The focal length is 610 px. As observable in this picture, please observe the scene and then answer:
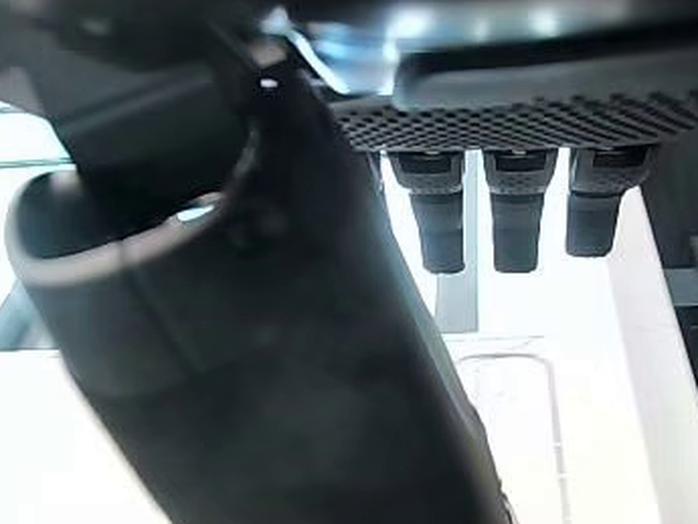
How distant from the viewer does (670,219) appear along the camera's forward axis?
0.472 meters

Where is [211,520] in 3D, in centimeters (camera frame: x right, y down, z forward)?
(-1.4, 2.7, 6.6)

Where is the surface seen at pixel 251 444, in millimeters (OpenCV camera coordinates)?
(-10, 18, 62)

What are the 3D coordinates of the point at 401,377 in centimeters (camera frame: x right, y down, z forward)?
(0.5, 1.2, 6.2)

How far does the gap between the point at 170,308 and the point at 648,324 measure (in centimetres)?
36.7

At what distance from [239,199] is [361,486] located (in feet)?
0.105

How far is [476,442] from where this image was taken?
0.235 ft

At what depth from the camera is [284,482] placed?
0.209ft

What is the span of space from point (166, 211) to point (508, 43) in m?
0.034

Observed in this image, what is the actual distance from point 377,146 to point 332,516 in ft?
0.174

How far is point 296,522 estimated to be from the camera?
66mm

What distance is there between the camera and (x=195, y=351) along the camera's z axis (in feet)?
0.192

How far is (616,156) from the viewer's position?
12.0 cm

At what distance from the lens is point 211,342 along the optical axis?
5.8 centimetres

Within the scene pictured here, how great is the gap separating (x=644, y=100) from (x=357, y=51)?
0.030 m

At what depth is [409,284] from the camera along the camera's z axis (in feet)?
0.213

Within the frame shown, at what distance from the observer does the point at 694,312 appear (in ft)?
1.316
